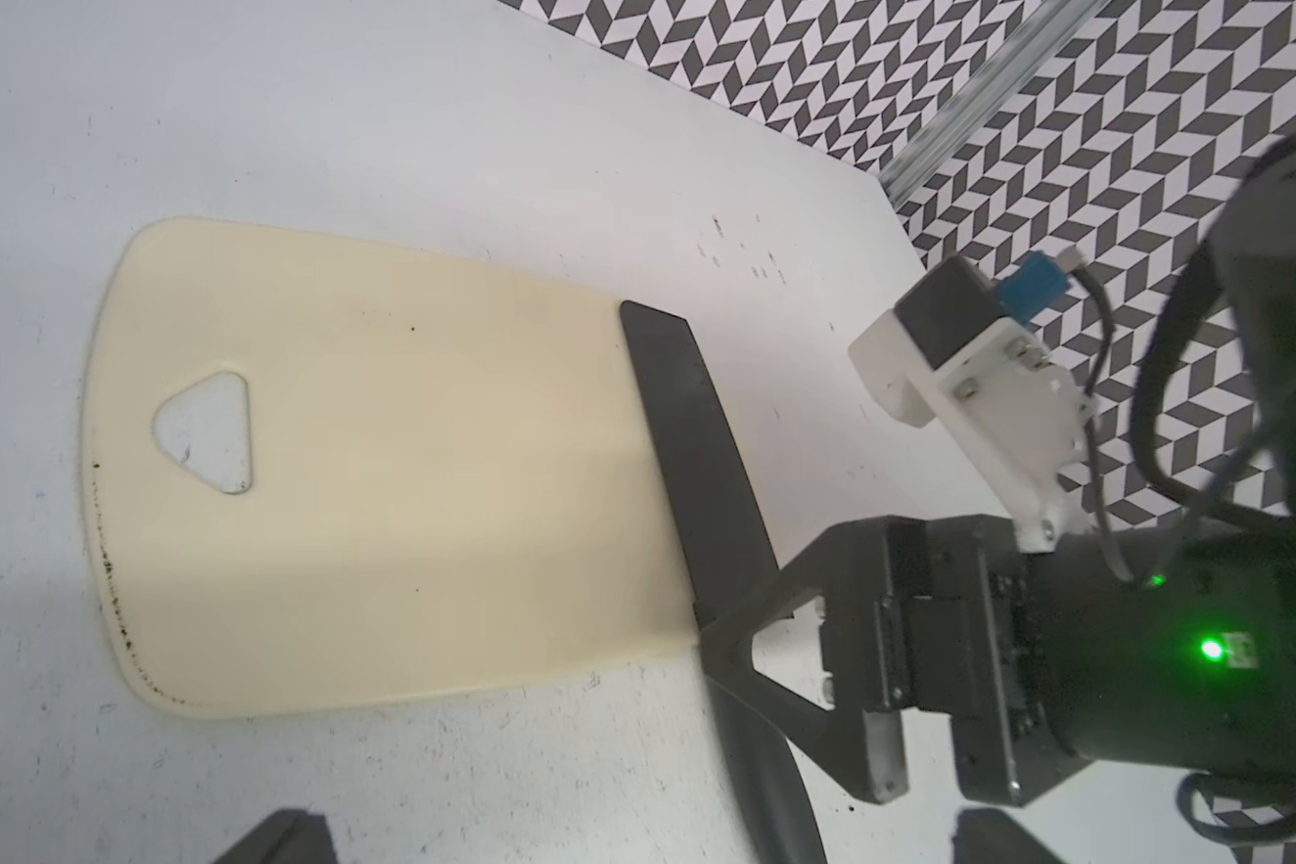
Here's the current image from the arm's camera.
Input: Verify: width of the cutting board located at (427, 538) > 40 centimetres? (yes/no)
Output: No.
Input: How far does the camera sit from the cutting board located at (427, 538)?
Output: 26.3 centimetres.
